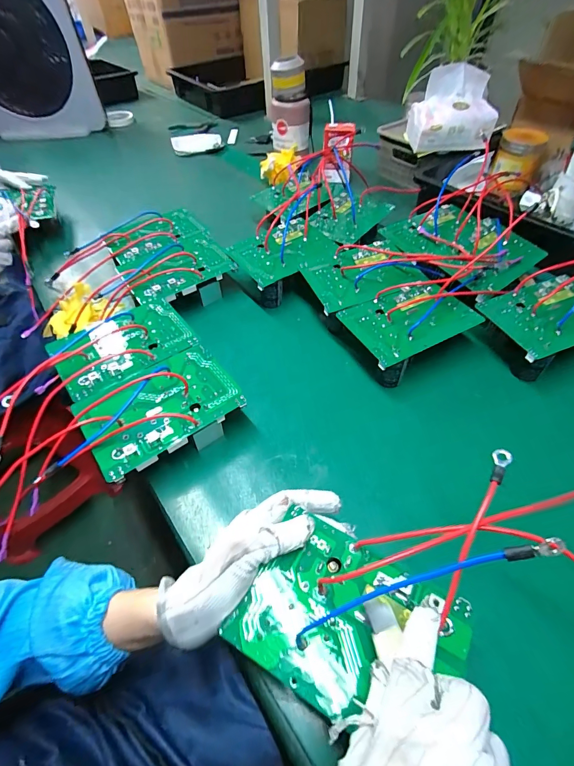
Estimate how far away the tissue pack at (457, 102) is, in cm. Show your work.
Edge pixels: (408, 113), (498, 113)
Physical size ≈ 16.6 cm
Apparent size = 498 − 408 = 90 px
Focal length ≈ 360 px
Depth = focal length × physical size / apparent size = 360 × 16.6 / 90 = 66.4 cm
